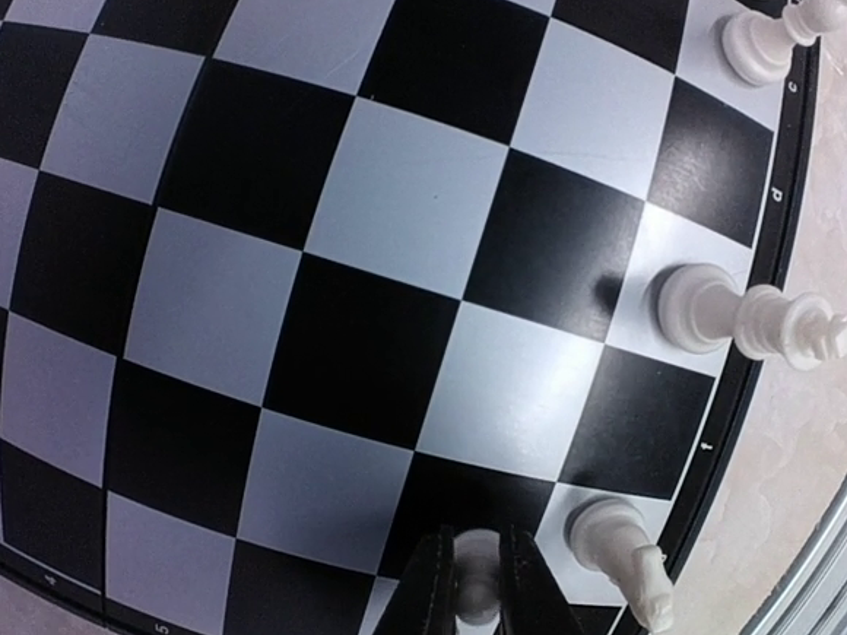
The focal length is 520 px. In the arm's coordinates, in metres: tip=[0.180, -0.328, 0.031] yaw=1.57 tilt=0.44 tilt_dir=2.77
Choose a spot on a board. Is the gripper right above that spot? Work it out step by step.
Board: at (352, 209)
Where the gripper would land: (475, 552)
Offset right in the image ~ -0.021 m
Offset up in the image ~ 0.068 m
Image right, in the arm's axes = (cos(yaw), sin(yaw)) = (cos(1.57), sin(1.57)) = (0.001, 1.000)
Image up, in the arm's axes = (-sin(yaw), cos(yaw)) = (-1.000, 0.001)
Move = offset right * image right + offset up * image up = -0.021 * (0.001, 1.000) + 0.068 * (-1.000, 0.001) = (-0.068, -0.021) m
Target = tip + move = (0.180, -0.328) + (-0.068, -0.021) = (0.112, -0.349) m
Distance to move = sqrt((-0.068)**2 + (-0.021)**2) = 0.071 m
Lined up (within 0.02 m)? 0.071 >= 0.02, so no
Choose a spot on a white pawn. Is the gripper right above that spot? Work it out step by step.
White pawn: at (761, 41)
Where the gripper would land: (475, 552)
Offset right in the image ~ 0.069 m
Offset up in the image ~ 0.109 m
Image right, in the arm's axes = (cos(yaw), sin(yaw)) = (cos(1.57), sin(1.57)) = (0.001, 1.000)
Image up, in the arm's axes = (-sin(yaw), cos(yaw)) = (-1.000, 0.001)
Move = offset right * image right + offset up * image up = 0.069 * (0.001, 1.000) + 0.109 * (-1.000, 0.001) = (-0.109, 0.069) m
Target = tip + move = (0.180, -0.328) + (-0.109, 0.069) = (0.071, -0.259) m
Distance to move = sqrt((-0.109)**2 + 0.069**2) = 0.129 m
Lined up (within 0.02 m)? 0.129 >= 0.02, so no
